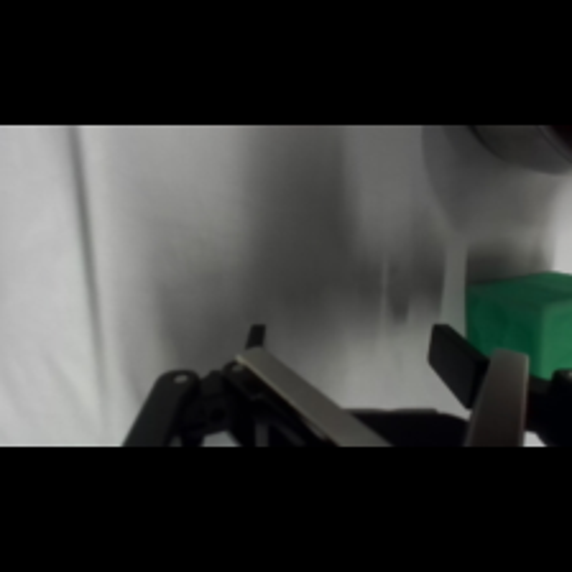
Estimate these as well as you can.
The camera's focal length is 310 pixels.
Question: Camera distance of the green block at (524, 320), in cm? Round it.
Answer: 15 centimetres.

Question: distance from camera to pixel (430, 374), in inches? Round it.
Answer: 8 inches.

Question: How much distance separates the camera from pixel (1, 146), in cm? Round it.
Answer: 15 centimetres.

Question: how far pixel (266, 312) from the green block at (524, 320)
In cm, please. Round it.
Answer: 13 centimetres.

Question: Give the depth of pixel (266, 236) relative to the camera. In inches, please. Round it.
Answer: 7 inches.

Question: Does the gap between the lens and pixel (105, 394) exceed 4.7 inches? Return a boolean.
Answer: True

